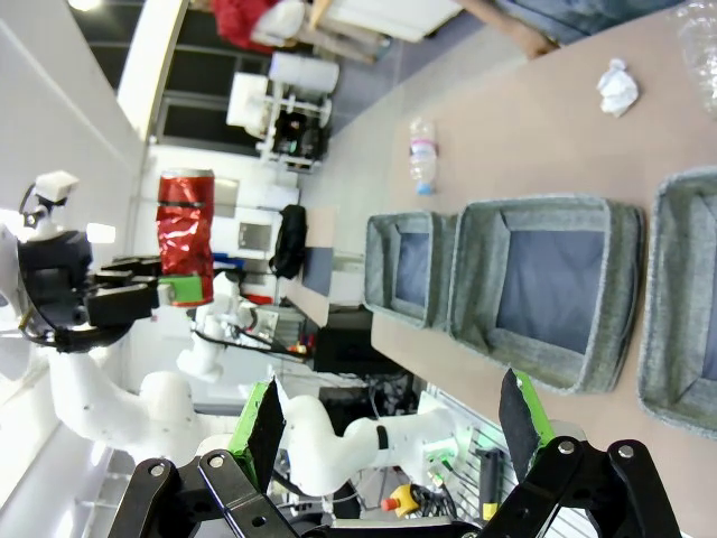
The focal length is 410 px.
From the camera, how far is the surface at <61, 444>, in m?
Roughly 2.473 m.
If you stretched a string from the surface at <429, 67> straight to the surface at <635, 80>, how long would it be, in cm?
Roughly 265.8 cm.
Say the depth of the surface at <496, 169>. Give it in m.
Roughly 0.667 m.
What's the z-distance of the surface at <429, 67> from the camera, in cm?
Roughly 270.8 cm.
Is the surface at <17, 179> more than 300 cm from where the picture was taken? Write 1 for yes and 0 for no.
0
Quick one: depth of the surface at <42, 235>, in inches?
Roughly 11.5 in.
